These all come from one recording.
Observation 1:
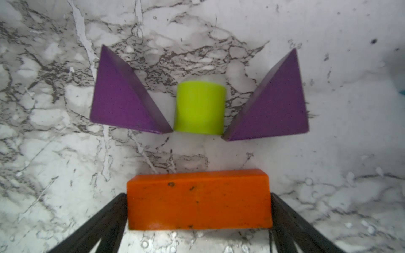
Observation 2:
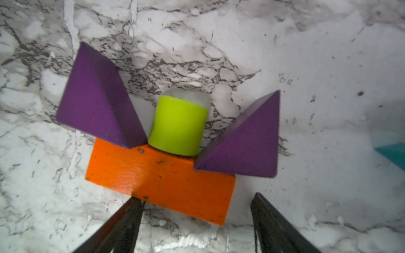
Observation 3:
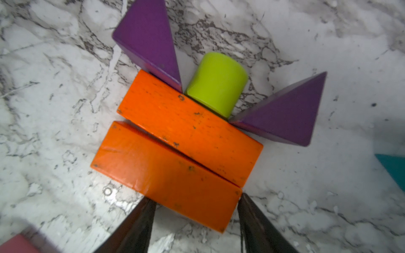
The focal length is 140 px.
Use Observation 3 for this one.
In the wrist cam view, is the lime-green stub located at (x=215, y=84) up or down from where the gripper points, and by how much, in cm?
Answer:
up 6.9 centimetres
